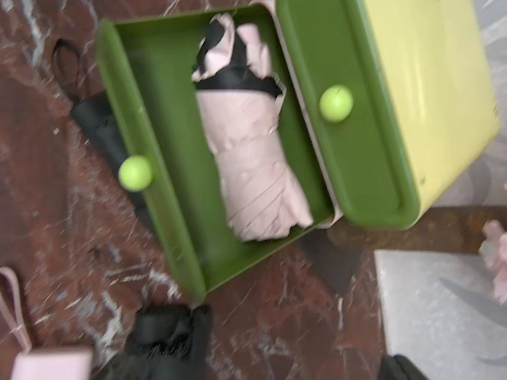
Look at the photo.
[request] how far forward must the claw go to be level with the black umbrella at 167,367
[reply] The black umbrella at 167,367: 0.128m.
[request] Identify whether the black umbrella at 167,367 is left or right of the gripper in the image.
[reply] I'm going with left.
